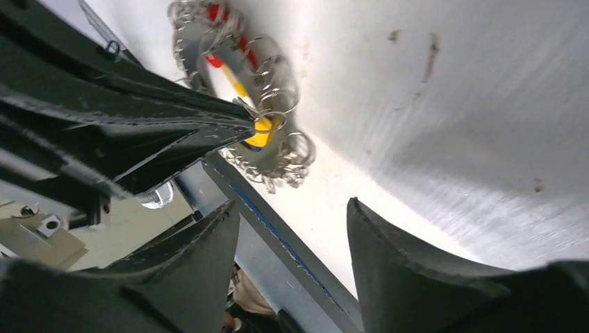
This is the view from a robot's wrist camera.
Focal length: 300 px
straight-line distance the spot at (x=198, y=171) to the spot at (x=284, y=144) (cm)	35.8
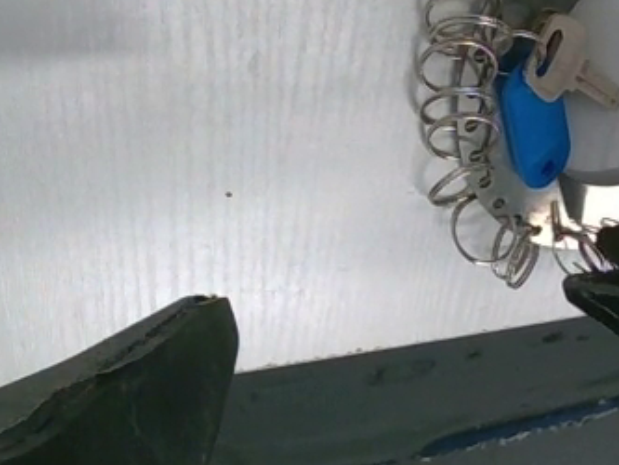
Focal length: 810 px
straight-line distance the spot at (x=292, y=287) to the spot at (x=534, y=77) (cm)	10.1
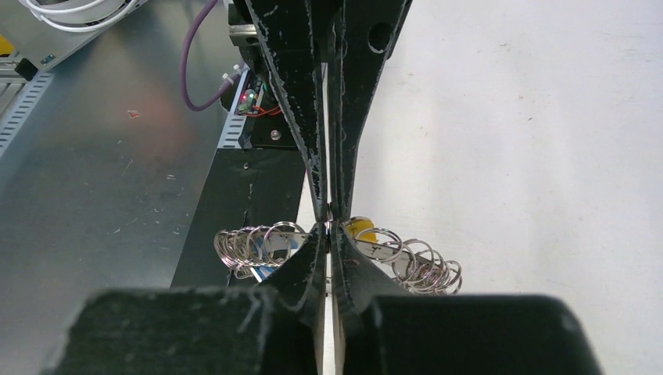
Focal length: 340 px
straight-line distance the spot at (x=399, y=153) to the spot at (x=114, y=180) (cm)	37.7
